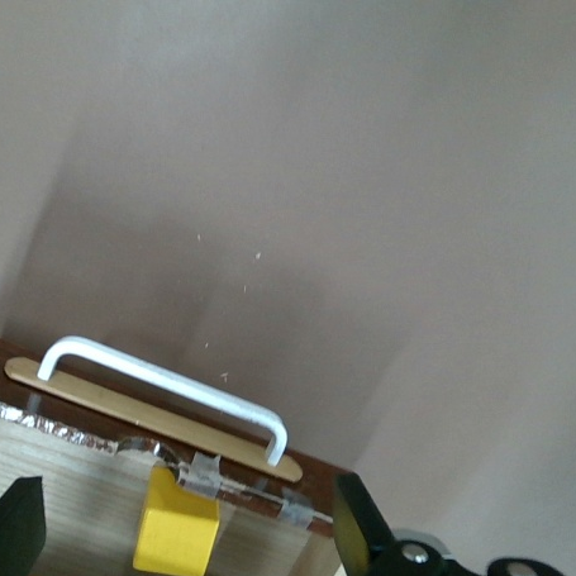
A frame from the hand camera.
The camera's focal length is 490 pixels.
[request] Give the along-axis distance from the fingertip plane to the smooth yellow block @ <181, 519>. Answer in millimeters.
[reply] In the gripper's forward direction, the gap from the tips to the smooth yellow block @ <181, 519> measures 139 mm.
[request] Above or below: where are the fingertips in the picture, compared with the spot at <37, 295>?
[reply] The fingertips appear below the spot at <37, 295> in the picture.
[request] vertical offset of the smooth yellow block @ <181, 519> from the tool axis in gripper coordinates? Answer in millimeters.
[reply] The up/down offset of the smooth yellow block @ <181, 519> from the tool axis, in the gripper's own frame, is 94 mm down.
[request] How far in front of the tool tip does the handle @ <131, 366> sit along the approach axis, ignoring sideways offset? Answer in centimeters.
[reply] Moving straight along its axis, the tool tip reaches the level of the handle @ <131, 366> after 14.3 cm.
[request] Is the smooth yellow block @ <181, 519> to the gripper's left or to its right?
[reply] From the hand's current position, the smooth yellow block @ <181, 519> is to the left.
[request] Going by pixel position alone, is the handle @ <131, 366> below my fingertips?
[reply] No.
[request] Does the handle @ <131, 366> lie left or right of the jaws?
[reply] To bring the tool in line with the handle @ <131, 366>, nudge it left.
